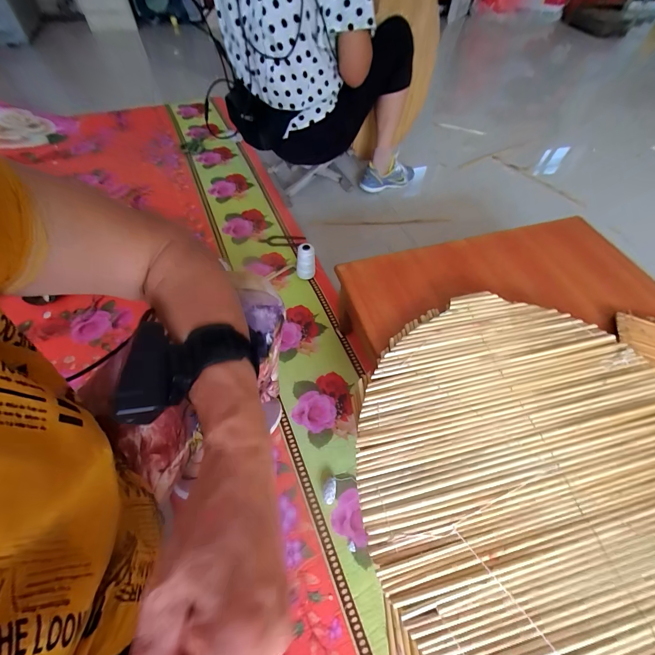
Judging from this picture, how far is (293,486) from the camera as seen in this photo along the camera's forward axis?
24.79 inches

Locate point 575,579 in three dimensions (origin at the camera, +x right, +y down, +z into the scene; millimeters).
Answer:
(302, 306, 372)

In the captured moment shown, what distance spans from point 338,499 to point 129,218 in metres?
0.594

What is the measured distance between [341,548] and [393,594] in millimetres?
232

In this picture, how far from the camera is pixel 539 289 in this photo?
0.648 meters

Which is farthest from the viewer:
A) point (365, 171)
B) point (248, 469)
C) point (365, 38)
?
point (365, 171)

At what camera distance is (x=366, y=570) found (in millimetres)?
561

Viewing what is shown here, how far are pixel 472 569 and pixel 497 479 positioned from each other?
11.7 cm

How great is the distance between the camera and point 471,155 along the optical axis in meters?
1.403

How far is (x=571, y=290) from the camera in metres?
0.649

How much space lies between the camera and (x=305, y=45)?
64.2 centimetres

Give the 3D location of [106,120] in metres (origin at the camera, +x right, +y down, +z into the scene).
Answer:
(-0.843, -0.789, 1.166)

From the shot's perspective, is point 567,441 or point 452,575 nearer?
point 452,575

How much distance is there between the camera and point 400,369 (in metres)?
0.518

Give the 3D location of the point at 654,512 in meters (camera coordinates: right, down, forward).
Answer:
(0.434, 0.246, 0.406)

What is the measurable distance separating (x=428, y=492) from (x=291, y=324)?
520 mm

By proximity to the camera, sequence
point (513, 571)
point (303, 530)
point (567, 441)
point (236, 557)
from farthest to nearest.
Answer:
point (303, 530)
point (567, 441)
point (513, 571)
point (236, 557)

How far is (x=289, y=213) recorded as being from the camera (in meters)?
1.039

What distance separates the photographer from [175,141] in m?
1.124

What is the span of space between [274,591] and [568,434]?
50.1 centimetres

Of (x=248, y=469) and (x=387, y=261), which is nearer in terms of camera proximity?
(x=248, y=469)

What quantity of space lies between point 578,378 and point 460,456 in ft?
0.827

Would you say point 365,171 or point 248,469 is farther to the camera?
point 365,171
